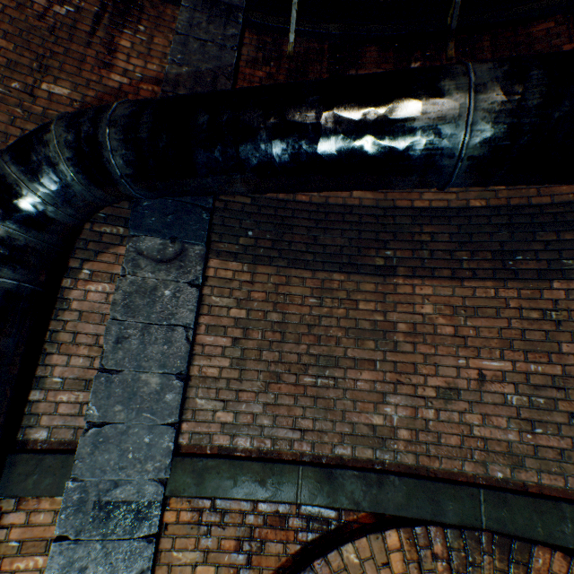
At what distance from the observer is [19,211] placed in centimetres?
189

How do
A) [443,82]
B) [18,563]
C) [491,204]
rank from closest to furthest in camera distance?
[443,82]
[18,563]
[491,204]

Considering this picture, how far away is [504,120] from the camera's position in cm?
133

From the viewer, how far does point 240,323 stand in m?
2.70

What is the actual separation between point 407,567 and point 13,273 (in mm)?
3478

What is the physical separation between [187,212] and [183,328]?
42.3 inches

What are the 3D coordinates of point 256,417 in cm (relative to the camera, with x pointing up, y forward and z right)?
(-114, 252, -26)

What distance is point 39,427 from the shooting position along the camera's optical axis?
7.30 ft

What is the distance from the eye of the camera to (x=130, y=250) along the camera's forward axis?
249 cm

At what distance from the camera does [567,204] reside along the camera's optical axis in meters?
2.65

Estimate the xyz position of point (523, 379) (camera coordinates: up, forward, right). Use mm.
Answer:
(-778, 2406, 1981)

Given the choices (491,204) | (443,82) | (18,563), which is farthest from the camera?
(491,204)

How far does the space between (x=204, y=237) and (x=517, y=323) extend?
2894 mm

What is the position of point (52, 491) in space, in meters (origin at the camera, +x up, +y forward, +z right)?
(-1.49, 2.08, -1.70)

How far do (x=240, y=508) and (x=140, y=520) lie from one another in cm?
74

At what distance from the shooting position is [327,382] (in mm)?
2604

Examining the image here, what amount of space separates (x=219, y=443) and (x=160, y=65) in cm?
392

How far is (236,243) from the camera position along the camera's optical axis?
9.45 feet

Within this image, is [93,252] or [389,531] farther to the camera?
[93,252]

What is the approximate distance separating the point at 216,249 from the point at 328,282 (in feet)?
3.78

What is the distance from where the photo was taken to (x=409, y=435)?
2.45m

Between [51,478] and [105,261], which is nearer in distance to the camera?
[51,478]

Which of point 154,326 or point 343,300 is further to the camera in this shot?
point 343,300
